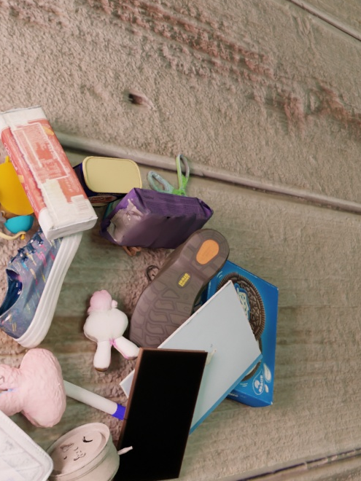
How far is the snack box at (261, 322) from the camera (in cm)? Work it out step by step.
Opposite edges: (240, 266), (233, 400)
True size: about 24.7 cm
Apparent size = sqrt((240 - 233)^2 + (400 - 266)^2) = 134 px
Focal length: about 670 px
Distance = focal length * true size / apparent size = 670 * 24.7 / 134 = 123.5 cm
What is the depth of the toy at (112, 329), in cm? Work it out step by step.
Opposite edges: (100, 290), (127, 359)
True size: about 11.5 cm
Apparent size = sqrt((127 - 100)^2 + (359 - 290)^2) = 74 px
Distance = focal length * true size / apparent size = 670 * 11.5 / 74 = 104.1 cm
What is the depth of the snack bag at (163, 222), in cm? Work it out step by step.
Opposite edges: (104, 214), (203, 225)
True size: about 16.6 cm
Apparent size = sqrt((203 - 104)^2 + (225 - 214)^2) = 100 px
Distance = focal length * true size / apparent size = 670 * 16.6 / 100 = 111.2 cm
